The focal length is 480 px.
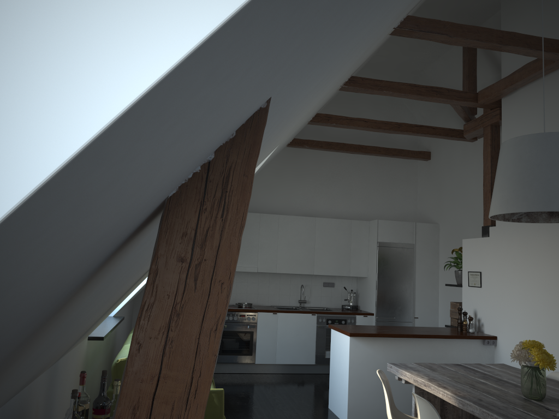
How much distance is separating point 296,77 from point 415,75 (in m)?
7.46

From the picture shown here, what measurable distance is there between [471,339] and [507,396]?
7.03 ft

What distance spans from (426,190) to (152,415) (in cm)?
801

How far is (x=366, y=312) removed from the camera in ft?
24.7

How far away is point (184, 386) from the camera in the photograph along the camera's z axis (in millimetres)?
837

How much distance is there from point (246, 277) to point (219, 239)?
704 cm

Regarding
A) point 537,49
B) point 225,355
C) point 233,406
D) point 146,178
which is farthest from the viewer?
point 225,355

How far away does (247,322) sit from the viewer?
23.0 ft

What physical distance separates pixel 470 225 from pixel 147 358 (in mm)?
6823

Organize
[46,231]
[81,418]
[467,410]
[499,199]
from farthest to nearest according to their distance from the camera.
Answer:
[499,199] → [467,410] → [81,418] → [46,231]

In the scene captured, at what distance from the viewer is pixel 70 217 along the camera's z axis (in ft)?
1.43

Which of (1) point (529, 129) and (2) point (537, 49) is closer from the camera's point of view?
(2) point (537, 49)

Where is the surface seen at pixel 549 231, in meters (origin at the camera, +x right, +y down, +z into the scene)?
(2.57, 0.20, 4.60)

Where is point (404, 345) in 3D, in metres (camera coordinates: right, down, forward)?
(1.30, 1.42, 5.06)

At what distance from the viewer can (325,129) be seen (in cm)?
838

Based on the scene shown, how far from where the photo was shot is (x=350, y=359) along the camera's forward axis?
4930 mm

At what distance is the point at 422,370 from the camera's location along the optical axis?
151 inches

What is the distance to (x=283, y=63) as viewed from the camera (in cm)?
72

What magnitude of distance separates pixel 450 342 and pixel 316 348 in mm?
2456

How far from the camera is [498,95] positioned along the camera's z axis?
5208 millimetres

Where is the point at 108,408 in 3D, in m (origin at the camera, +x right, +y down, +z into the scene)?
(-0.74, 0.86, 2.09)

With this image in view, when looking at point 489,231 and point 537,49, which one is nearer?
point 537,49

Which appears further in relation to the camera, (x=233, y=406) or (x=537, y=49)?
(x=233, y=406)
